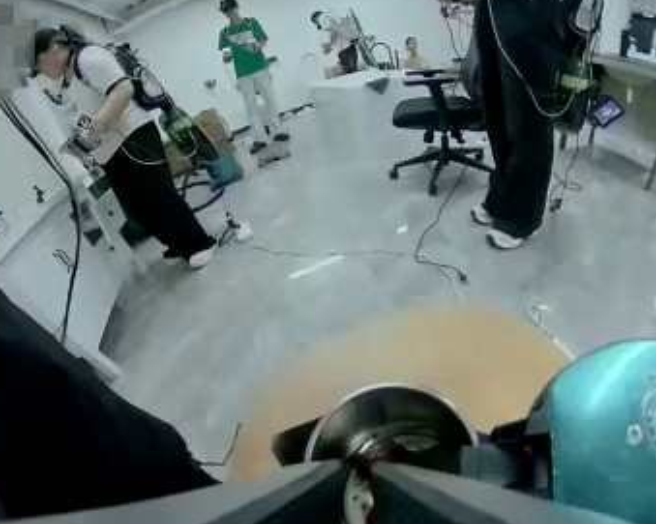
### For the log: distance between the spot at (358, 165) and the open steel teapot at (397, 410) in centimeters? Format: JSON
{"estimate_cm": 227.7}

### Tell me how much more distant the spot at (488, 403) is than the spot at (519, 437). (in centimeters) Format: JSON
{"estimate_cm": 20.1}

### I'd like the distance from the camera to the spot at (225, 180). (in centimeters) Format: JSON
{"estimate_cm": 287.8}

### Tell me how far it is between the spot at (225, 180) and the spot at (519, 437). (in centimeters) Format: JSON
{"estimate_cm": 311.3}

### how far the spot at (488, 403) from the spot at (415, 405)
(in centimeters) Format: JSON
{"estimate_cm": 22.5}

